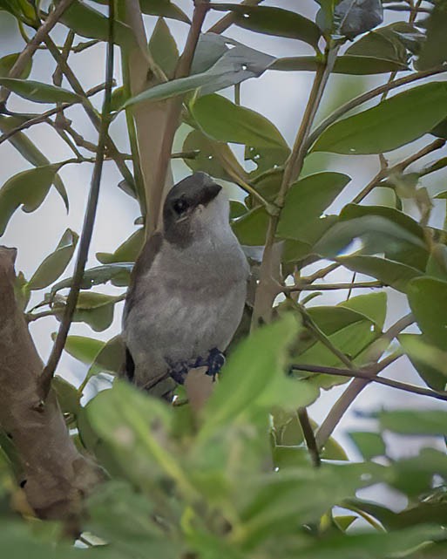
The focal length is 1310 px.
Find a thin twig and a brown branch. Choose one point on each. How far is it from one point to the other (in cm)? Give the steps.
Thin twig: pixel (286, 182), depth ≈ 60.4 cm
Brown branch: pixel (360, 382), depth ≈ 64.8 cm
Difference across the image ≈ 10.3 cm
Depth difference = 64.8 - 60.4 = 4.4 cm
Total distance = sqrt(difference across the image^2 + depth difference^2) = sqrt(10.3^2 + 4.4^2) = 11.2 cm
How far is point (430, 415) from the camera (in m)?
0.377
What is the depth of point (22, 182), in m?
0.703
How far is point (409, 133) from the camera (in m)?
0.601
